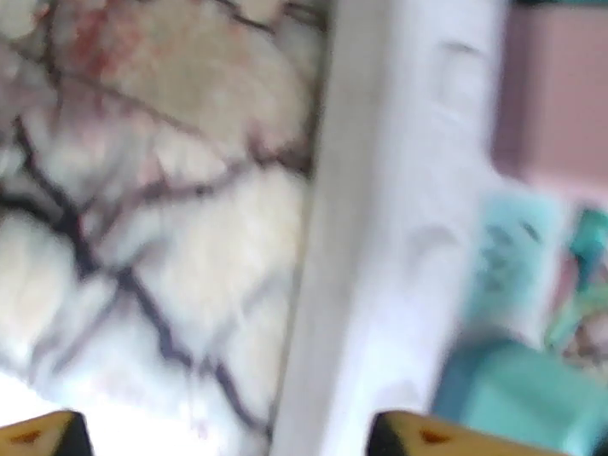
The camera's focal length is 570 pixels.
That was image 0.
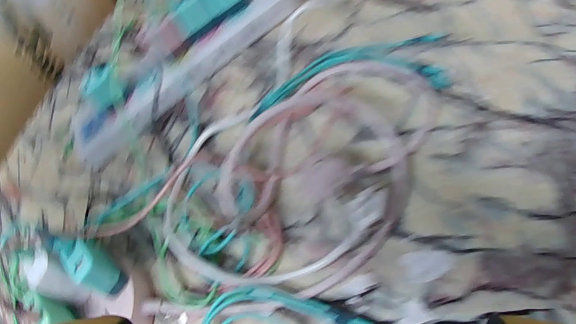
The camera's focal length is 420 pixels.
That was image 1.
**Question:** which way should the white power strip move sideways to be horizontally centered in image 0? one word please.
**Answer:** left

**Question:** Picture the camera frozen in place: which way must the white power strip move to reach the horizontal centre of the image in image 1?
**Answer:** right

